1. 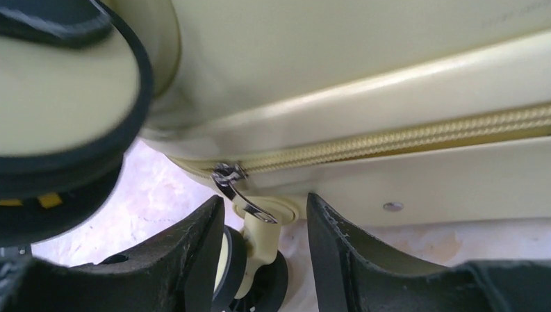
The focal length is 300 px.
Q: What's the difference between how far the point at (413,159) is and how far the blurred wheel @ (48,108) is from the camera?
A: 2.0 inches
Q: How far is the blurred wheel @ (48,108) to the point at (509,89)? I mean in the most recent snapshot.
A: 4.4 inches
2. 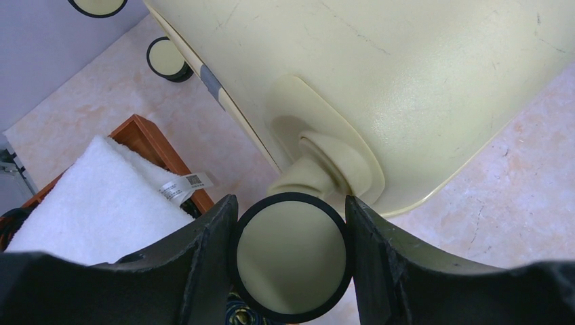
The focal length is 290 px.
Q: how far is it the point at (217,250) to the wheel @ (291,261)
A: 1.5 inches
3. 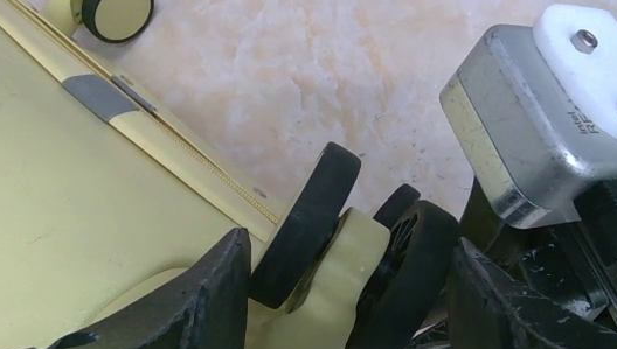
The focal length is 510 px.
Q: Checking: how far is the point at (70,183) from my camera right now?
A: 8.3 inches
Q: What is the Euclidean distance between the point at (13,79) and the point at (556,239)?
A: 9.3 inches
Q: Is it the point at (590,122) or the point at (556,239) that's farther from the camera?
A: the point at (556,239)
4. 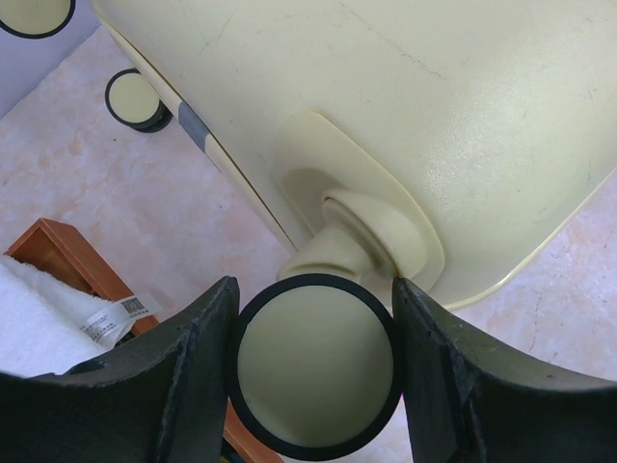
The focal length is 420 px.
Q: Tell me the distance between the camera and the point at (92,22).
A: 18.4 inches
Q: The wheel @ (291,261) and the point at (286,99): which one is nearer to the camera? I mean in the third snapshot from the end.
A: the wheel @ (291,261)
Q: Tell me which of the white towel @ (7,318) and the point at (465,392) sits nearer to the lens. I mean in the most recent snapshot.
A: the point at (465,392)
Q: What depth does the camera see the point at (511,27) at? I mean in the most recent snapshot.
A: 5.6 inches
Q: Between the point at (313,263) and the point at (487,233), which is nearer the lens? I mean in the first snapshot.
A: the point at (313,263)
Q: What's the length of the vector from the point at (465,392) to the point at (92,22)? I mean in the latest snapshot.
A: 21.4 inches
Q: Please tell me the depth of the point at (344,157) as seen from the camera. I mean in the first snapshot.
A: 4.4 inches
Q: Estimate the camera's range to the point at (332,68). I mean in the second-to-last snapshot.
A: 14.6 inches
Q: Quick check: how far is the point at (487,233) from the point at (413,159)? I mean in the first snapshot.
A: 4.2 inches
